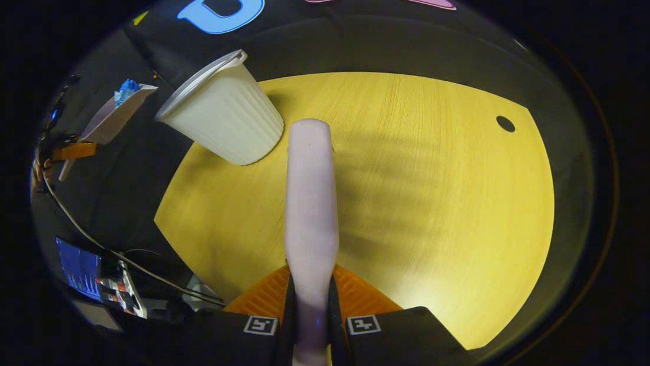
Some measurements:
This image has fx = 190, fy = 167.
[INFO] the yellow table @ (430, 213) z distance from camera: 206 mm
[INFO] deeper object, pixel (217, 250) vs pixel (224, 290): pixel (217, 250)
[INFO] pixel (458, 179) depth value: 210 mm
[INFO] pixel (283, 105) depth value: 370 mm
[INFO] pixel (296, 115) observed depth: 342 mm
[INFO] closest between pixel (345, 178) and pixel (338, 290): pixel (338, 290)
